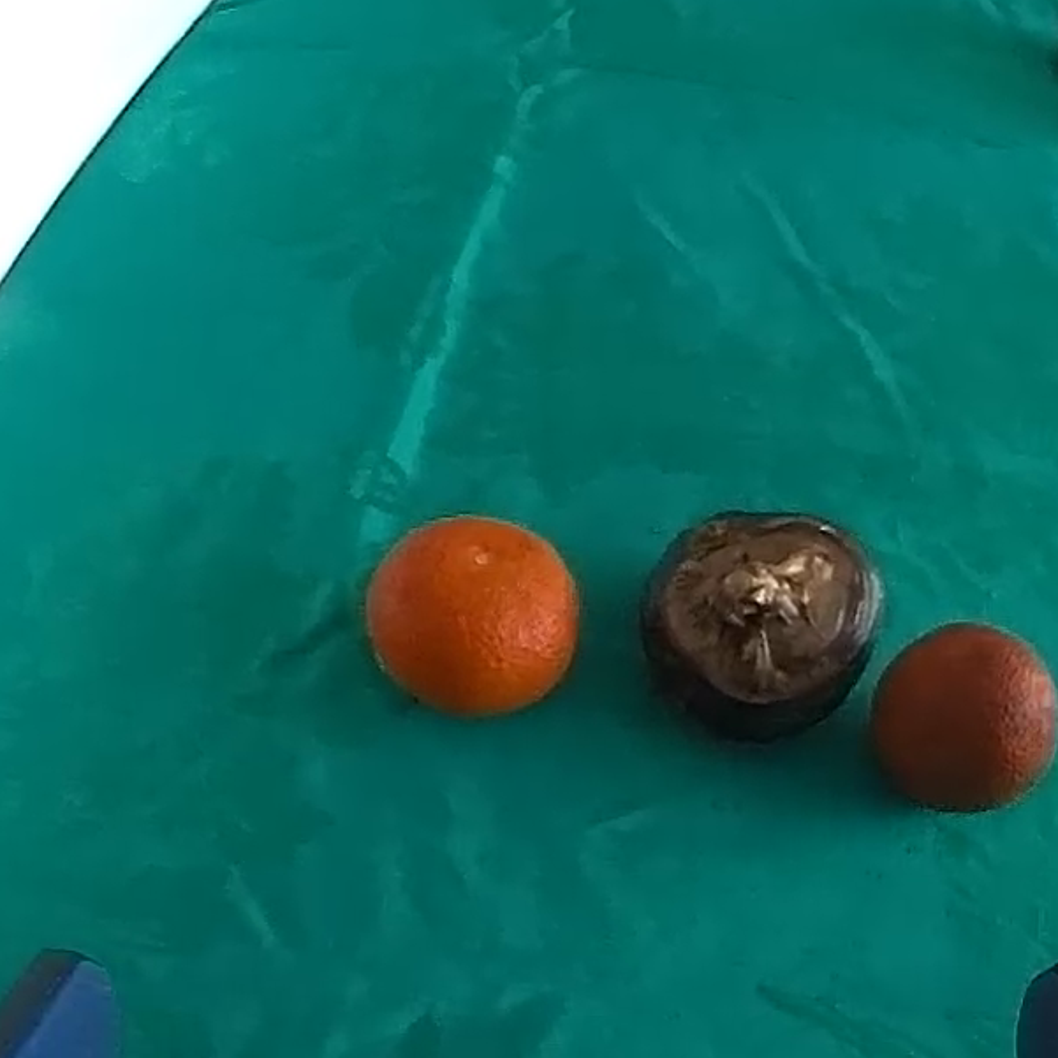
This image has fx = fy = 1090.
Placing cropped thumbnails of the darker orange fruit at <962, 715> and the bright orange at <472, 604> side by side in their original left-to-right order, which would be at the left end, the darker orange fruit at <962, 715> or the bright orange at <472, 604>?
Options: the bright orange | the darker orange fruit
the bright orange
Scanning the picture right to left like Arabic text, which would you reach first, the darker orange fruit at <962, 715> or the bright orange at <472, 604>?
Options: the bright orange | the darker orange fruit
the darker orange fruit
